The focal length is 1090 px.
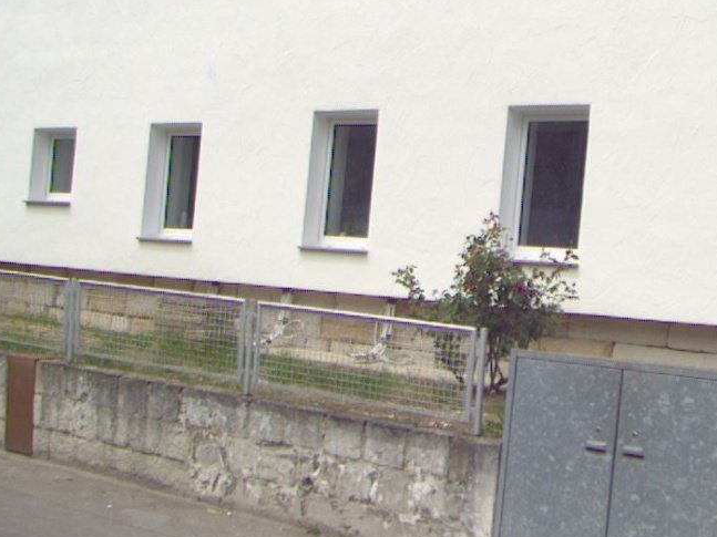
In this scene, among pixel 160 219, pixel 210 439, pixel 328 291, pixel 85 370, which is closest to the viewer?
pixel 210 439

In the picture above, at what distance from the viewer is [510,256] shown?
27.5ft

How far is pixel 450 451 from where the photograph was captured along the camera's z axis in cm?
624

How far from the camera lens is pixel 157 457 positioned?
7728 millimetres

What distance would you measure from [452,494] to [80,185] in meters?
7.58

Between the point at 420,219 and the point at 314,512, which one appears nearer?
the point at 314,512

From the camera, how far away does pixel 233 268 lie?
1105cm

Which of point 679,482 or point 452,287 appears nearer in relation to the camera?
point 679,482

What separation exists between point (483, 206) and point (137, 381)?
326 centimetres

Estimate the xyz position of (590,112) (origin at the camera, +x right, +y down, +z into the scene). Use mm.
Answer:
(1921, -1239, 8990)

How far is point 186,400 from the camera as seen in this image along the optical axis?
756cm

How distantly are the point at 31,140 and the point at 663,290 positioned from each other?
793 cm

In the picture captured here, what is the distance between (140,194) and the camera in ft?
39.2

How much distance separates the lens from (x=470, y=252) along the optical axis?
30.1 feet

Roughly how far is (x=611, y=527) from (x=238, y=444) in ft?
8.85

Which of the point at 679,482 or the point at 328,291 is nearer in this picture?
the point at 679,482

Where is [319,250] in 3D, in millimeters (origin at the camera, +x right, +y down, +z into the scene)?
(-338, -154, 10390)

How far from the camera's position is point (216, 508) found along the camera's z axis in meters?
7.32

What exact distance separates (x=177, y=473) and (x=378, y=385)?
1.54 meters

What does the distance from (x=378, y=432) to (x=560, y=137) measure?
5.76 metres

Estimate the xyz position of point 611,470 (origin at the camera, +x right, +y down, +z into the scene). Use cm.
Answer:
(134, 102, 562)

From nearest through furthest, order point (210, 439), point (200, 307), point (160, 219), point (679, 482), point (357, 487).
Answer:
point (679, 482) → point (357, 487) → point (210, 439) → point (200, 307) → point (160, 219)

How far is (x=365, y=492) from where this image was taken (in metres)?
6.57
